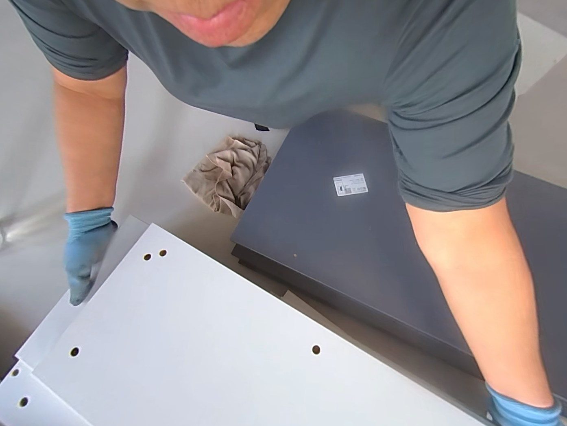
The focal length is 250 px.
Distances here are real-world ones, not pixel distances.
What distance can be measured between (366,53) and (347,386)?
1.662 ft

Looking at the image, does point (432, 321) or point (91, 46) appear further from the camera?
point (432, 321)

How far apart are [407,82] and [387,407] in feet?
1.608

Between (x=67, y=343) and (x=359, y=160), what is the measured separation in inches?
21.69

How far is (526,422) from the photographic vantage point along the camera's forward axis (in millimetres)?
303

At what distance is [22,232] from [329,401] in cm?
74.7

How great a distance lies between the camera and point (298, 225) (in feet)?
1.481

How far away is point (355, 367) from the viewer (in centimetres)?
46.1

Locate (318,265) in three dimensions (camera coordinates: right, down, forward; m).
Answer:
(0.061, 0.092, 0.431)

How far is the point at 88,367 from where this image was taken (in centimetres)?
35.5

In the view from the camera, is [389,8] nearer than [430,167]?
Yes

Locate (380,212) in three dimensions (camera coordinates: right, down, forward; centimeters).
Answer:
(17.8, -0.1, 45.1)

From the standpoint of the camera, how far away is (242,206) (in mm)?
530

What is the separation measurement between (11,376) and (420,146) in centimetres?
63.5

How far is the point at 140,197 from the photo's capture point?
0.551 m

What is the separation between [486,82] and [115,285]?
19.60 inches

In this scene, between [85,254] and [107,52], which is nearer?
[107,52]

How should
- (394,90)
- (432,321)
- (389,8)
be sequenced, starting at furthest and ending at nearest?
(432,321) > (394,90) > (389,8)

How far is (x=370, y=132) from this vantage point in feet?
1.510

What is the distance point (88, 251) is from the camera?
1.269 ft

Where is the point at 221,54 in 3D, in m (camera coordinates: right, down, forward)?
(-0.060, -0.152, 0.238)

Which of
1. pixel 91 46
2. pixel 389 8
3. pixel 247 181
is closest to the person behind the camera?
pixel 389 8

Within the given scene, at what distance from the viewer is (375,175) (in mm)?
465
